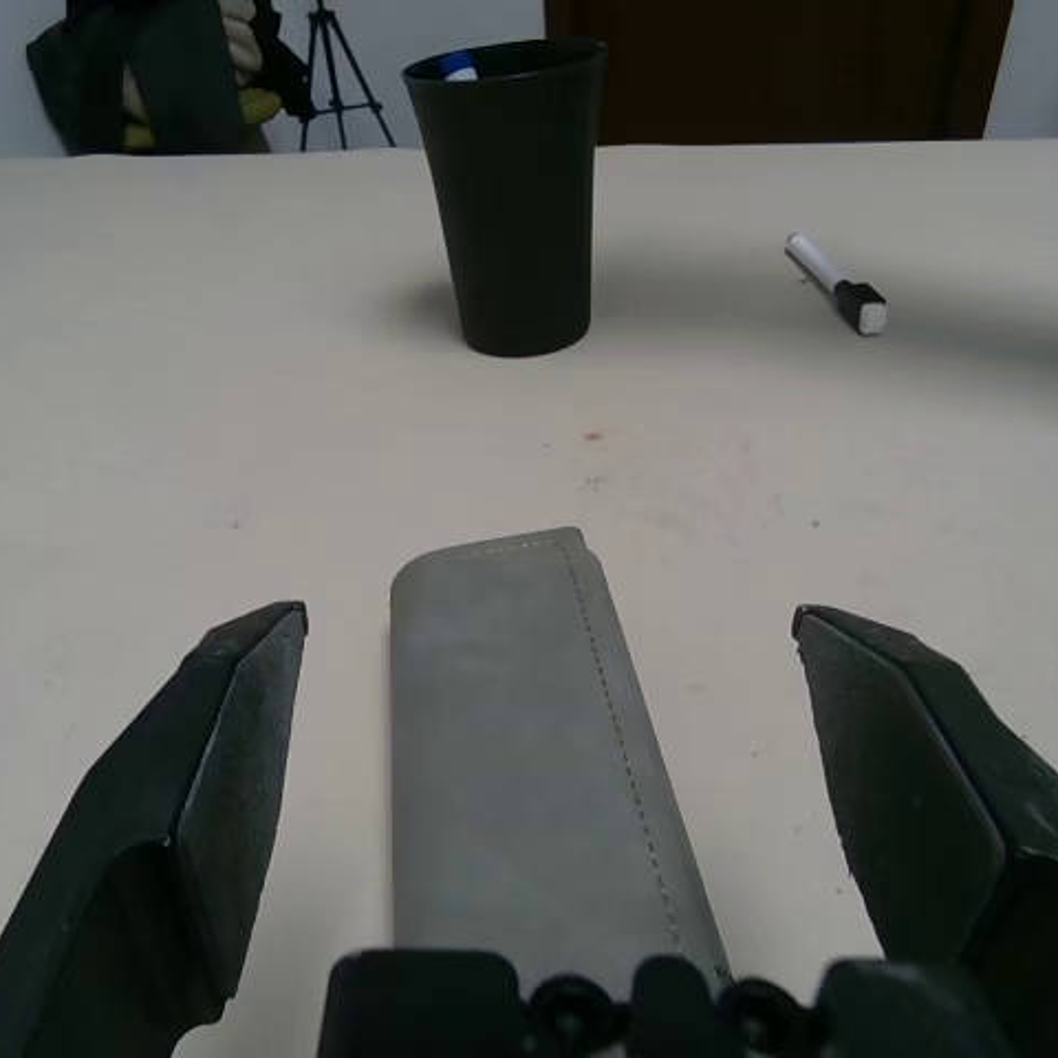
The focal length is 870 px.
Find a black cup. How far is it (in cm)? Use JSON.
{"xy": [508, 133], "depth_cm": 32.0}
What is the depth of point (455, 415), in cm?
35.2
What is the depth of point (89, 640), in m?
0.267
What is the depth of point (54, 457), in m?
0.366
